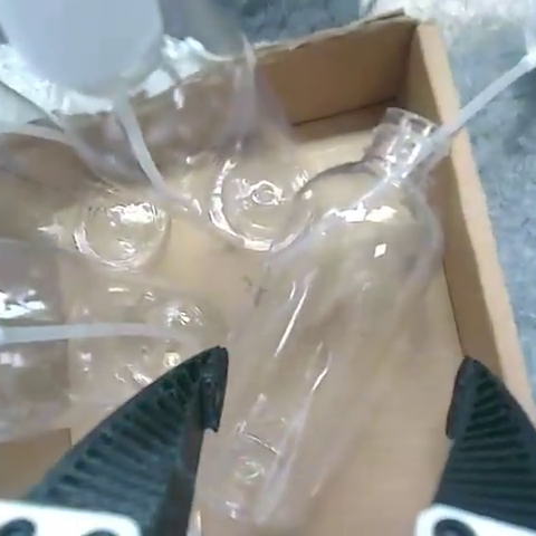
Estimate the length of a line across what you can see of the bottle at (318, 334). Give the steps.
Actual size ≈ 13.7 cm
Edges: (228, 515), (426, 119)
Size in pixels = √((426 - 228)² + (515 - 119)²) = 443 px
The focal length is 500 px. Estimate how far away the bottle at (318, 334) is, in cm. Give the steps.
Distance from the camera = focal length × actual size / size in pixels = 500 × 13.7 / 443 = 15.5 cm
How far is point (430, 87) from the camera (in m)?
0.130
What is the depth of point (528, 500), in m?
0.079
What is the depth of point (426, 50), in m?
0.131
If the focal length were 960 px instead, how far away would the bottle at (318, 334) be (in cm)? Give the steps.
Distance from the camera = focal length × actual size / size in pixels = 960 × 13.7 / 443 = 29.7 cm
